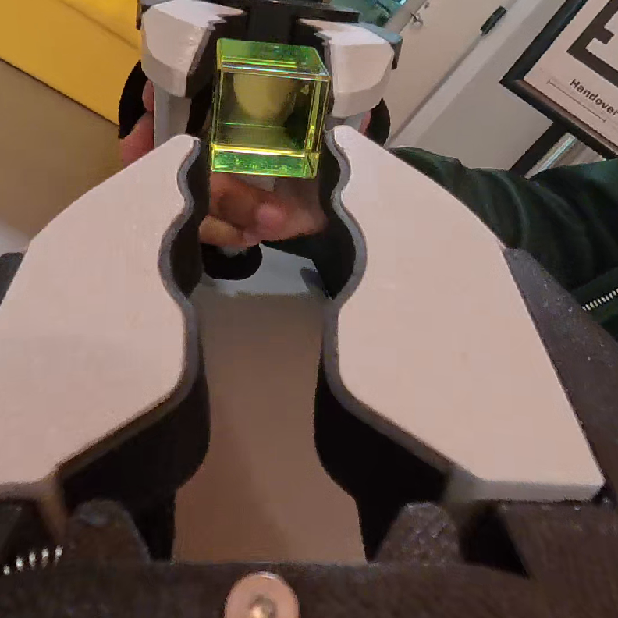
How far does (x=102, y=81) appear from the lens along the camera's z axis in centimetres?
33.7

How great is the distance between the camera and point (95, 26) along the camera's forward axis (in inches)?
12.31

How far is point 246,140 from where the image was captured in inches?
5.34

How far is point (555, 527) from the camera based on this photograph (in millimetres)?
67

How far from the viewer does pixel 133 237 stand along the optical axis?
9.4 centimetres

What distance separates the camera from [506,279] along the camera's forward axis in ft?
0.299

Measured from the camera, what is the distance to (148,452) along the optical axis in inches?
2.86

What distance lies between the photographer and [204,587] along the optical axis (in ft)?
0.187

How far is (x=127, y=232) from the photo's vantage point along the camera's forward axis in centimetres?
9.5
